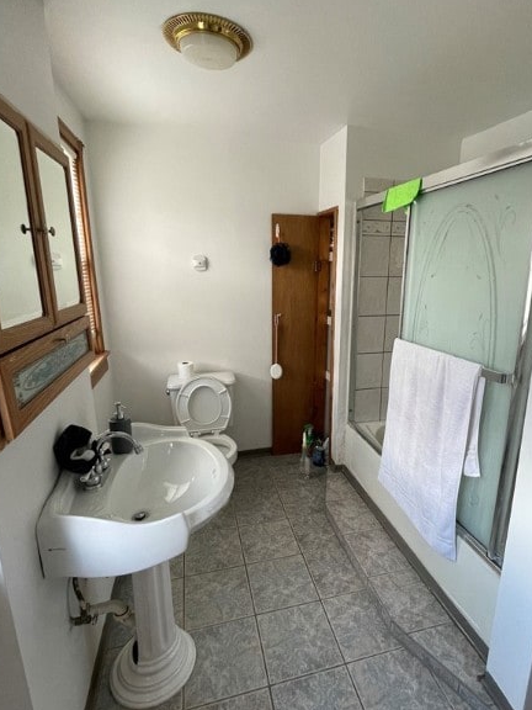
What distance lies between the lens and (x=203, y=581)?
6.15 feet

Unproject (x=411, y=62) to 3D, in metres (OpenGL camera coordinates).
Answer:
(0.61, 1.20, -1.49)

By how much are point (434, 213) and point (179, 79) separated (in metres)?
1.31

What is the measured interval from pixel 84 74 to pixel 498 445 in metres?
2.34

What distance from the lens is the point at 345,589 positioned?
5.77 feet

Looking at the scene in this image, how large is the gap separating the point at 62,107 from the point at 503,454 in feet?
8.16

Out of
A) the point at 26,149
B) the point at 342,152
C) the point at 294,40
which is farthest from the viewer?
the point at 342,152

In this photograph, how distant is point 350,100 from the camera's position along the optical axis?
1865 millimetres

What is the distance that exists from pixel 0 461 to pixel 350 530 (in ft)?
5.98

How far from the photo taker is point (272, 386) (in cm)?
287

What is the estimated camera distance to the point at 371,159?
227 centimetres

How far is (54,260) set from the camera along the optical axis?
1.24 metres

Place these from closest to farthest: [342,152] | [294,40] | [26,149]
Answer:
[26,149]
[294,40]
[342,152]

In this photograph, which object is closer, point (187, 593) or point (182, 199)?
point (187, 593)

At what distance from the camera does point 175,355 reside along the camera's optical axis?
2.70 m

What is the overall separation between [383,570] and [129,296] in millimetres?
2221

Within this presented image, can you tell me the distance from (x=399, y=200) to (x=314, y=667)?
6.81ft

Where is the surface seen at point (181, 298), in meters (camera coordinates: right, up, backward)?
(-0.56, 0.38, -2.63)

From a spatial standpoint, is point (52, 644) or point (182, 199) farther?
point (182, 199)

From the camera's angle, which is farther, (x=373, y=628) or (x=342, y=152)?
(x=342, y=152)

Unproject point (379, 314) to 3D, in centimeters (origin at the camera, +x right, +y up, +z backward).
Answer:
(77, 26, -241)

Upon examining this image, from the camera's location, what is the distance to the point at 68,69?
1.70m

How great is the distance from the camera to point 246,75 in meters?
1.66
